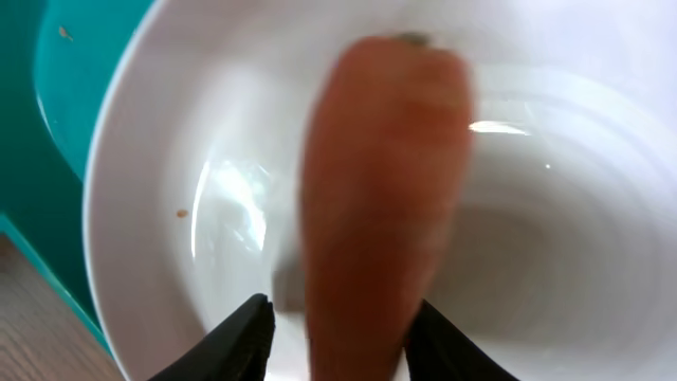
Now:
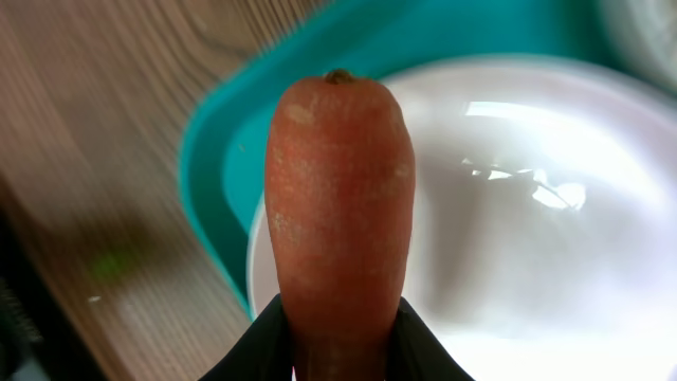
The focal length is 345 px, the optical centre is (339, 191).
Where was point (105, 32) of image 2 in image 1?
out of view
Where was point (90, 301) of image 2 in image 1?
out of view
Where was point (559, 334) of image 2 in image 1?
[581, 363]
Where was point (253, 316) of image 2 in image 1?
[102, 339]
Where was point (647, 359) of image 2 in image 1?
out of view
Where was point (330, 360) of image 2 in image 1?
moved
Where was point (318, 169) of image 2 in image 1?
moved
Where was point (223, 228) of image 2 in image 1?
[40, 188]
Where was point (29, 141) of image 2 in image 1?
out of view
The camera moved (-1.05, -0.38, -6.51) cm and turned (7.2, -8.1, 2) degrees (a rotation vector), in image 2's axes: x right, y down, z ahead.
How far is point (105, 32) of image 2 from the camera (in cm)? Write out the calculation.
Same point in image 1: out of view, so can't triangulate
Depth ≈ 16.7 cm
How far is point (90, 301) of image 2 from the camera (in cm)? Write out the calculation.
Same point in image 1: out of view, so can't triangulate
Depth ≈ 21.3 cm
